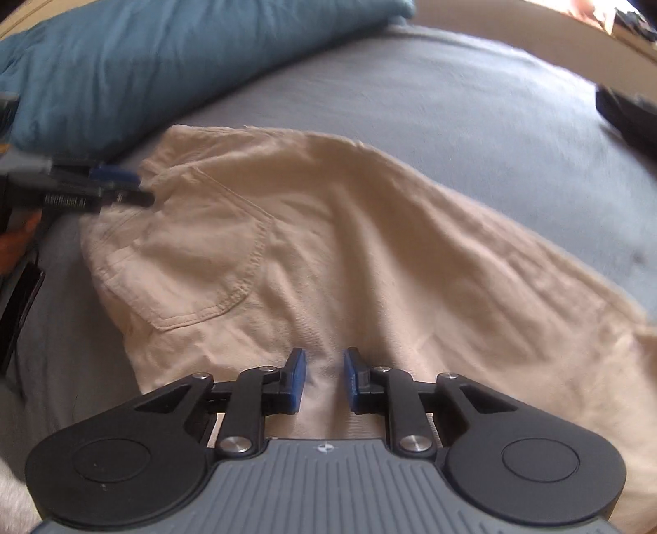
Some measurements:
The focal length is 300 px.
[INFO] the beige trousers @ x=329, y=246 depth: 179mm
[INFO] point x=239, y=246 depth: 187mm
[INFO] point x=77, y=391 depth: 179mm
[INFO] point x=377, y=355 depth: 137mm
